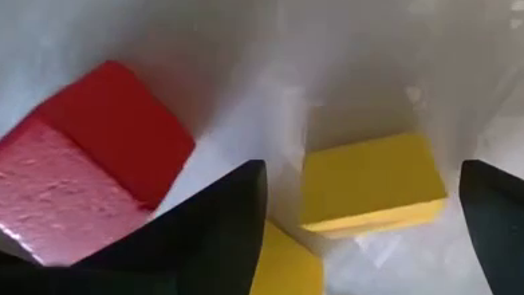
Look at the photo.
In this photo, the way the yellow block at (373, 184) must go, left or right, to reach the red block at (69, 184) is left.
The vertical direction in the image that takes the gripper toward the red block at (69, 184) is up.
